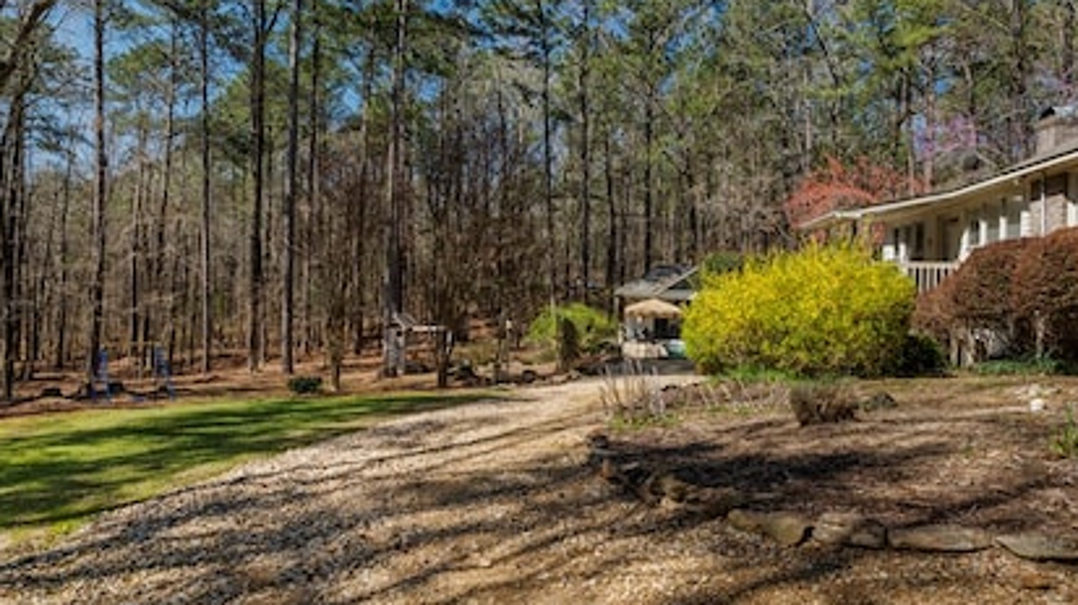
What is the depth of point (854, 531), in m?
3.59
